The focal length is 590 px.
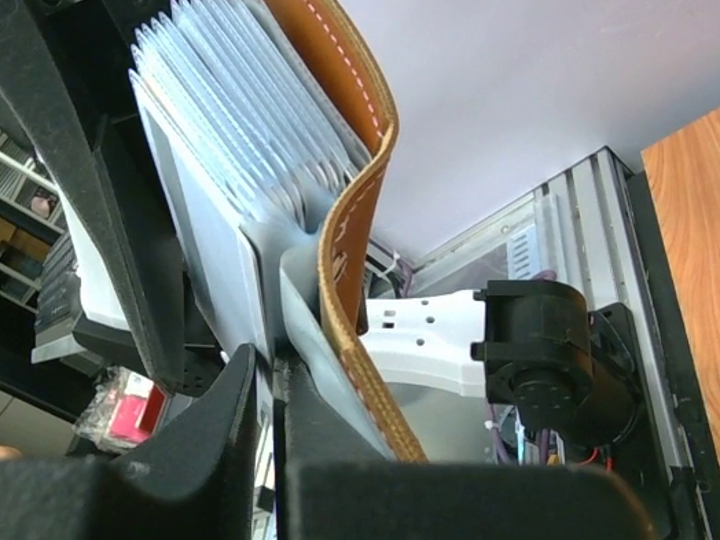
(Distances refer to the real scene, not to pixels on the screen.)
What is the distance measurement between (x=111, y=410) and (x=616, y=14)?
11.522 feet

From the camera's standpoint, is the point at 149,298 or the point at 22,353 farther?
the point at 22,353

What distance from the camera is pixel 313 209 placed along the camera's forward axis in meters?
0.124

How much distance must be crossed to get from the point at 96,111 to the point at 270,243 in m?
0.081

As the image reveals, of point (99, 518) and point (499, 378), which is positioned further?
point (499, 378)

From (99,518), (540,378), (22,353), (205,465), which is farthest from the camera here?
(22,353)

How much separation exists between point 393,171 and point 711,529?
18.46 inches

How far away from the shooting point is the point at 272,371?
0.125 metres

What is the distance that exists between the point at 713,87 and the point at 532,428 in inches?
15.41

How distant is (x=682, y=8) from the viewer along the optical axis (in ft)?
1.810

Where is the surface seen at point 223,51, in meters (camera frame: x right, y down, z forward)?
(-0.029, -0.046, 0.122)

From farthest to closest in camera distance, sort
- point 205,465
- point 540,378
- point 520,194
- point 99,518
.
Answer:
point 520,194
point 540,378
point 205,465
point 99,518

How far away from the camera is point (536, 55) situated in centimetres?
59.7

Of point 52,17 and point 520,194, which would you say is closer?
point 52,17

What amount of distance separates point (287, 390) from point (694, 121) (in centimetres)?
60.3

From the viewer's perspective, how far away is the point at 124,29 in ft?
0.542

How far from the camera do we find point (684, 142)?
0.587m

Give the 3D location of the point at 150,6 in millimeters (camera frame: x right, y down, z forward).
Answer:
(-60, -76, 165)

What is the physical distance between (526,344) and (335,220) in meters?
0.296

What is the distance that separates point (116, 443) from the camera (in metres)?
3.332

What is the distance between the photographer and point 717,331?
0.459 metres

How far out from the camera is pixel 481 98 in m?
0.636

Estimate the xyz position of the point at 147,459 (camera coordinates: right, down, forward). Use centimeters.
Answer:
(-2.8, 2.5, 7.4)
